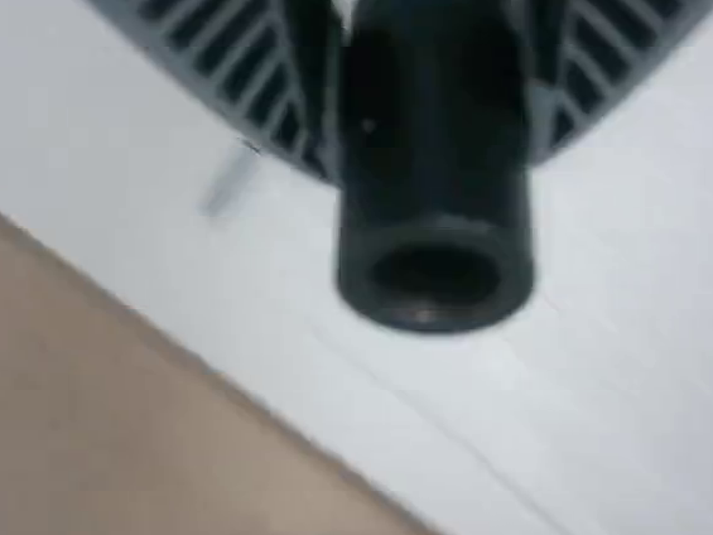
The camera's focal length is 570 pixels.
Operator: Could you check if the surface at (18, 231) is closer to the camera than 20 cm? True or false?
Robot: false
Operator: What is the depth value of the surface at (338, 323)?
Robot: 33.5 cm
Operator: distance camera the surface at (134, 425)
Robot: 31.7 cm
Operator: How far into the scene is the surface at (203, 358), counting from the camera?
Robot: 32.6 cm
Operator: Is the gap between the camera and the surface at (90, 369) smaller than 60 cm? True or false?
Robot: true
